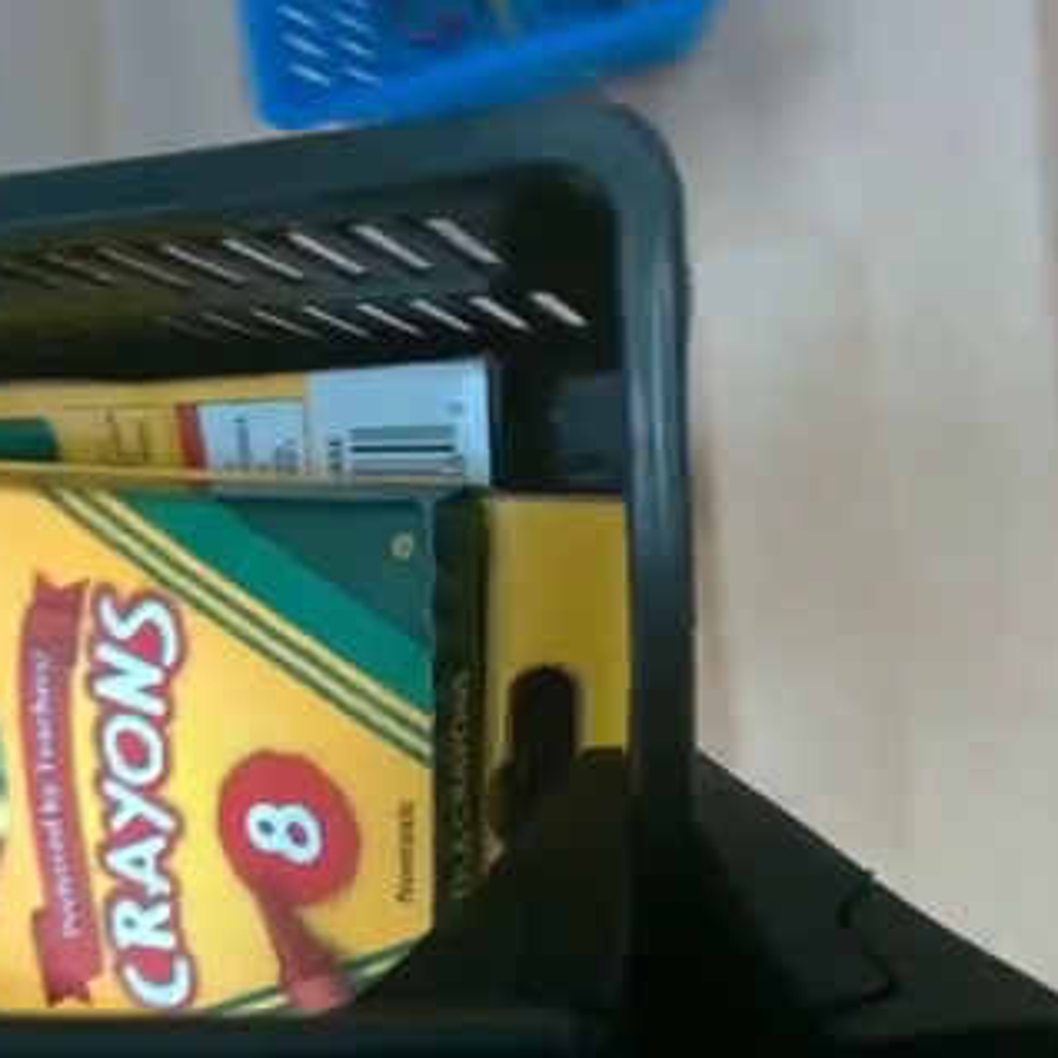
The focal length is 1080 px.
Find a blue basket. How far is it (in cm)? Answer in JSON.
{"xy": [354, 58], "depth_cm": 28.1}
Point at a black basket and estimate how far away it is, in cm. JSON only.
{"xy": [450, 241], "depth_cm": 10.2}
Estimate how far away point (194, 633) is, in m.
0.121
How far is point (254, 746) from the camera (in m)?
0.120
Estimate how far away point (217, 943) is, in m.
0.126
